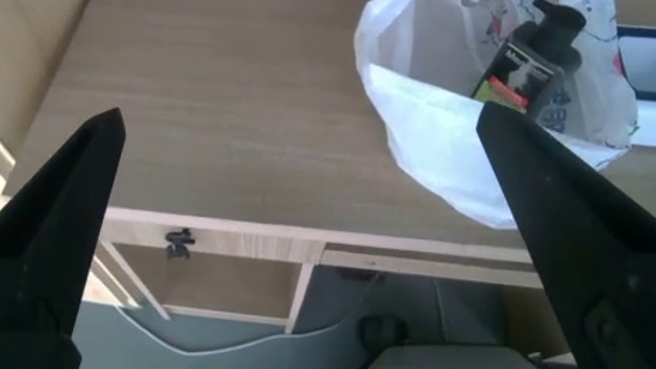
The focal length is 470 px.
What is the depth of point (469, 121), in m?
0.38
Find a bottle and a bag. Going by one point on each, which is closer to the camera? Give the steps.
Bottle: pixel (532, 64), depth: about 42.8 cm
Bag: pixel (435, 26), depth: about 54.8 cm
Compare the depths: 42.8 < 54.8
Closer to the camera: bottle
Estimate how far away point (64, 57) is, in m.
0.54
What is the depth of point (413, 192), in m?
0.45
